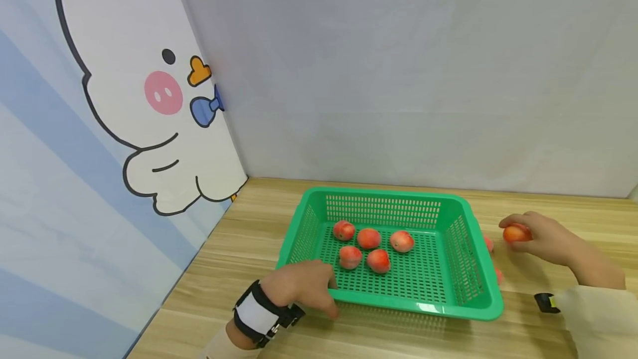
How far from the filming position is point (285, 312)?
0.354m

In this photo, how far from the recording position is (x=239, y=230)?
0.653 m

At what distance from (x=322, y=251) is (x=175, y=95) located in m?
0.471

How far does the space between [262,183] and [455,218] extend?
0.541 metres

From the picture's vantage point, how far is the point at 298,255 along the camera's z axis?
49.5cm

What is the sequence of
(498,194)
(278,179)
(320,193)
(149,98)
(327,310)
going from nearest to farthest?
(327,310) < (149,98) < (320,193) < (498,194) < (278,179)

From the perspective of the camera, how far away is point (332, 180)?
0.762m

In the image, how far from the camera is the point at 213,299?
20.13 inches

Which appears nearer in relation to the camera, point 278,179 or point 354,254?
point 354,254

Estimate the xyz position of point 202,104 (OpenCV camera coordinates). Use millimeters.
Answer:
(-276, -191, 578)

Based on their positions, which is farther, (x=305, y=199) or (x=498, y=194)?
(x=498, y=194)

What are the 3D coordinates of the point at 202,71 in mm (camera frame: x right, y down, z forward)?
(-270, -269, 567)

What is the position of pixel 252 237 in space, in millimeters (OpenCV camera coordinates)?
(-177, 156, 631)

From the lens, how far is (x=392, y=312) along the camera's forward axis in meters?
0.458

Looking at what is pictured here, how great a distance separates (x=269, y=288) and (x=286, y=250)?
0.117 meters

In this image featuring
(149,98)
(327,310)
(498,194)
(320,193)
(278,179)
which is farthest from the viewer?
(278,179)

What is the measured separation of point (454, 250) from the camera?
1.628ft

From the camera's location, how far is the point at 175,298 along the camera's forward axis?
0.514m

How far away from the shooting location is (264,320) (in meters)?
0.325

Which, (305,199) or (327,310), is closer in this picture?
(327,310)

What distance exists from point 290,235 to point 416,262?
0.270m

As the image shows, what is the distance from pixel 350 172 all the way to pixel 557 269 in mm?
493

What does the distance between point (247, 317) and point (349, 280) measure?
237 millimetres
